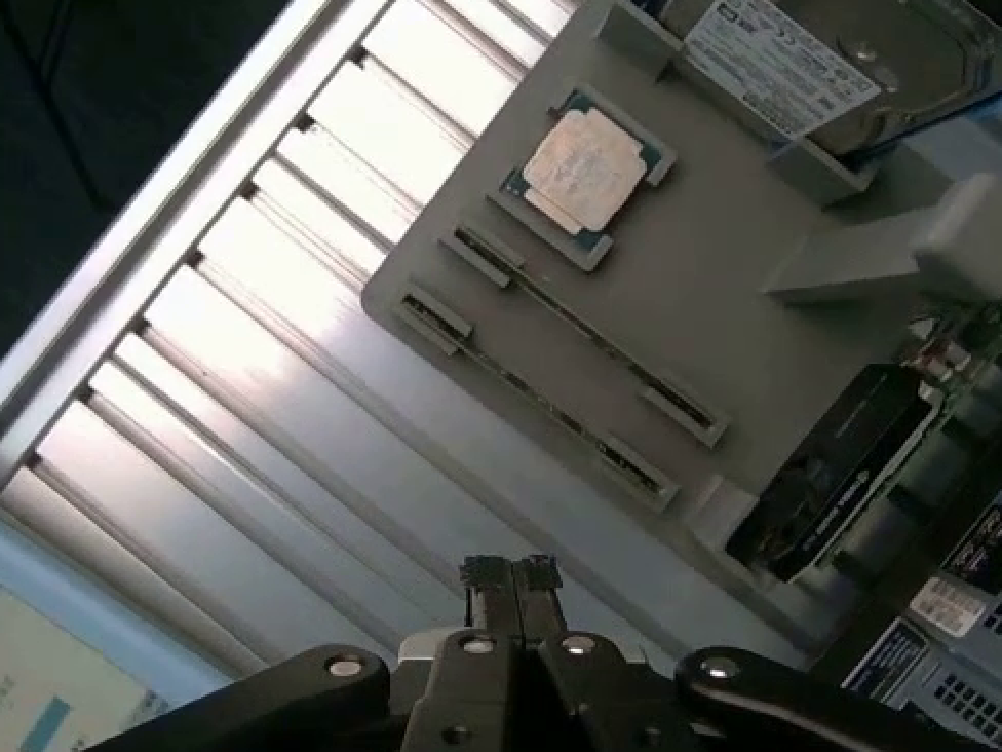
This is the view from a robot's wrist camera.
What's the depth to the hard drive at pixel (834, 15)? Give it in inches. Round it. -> Close to 10 in.
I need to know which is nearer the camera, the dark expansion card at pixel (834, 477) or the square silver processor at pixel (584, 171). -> Looks like the dark expansion card.
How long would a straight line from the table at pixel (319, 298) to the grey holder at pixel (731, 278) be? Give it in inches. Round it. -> I'd say 7 in.
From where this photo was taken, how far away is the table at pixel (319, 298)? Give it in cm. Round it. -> About 37 cm.
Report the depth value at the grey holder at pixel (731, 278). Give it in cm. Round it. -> Its depth is about 36 cm.
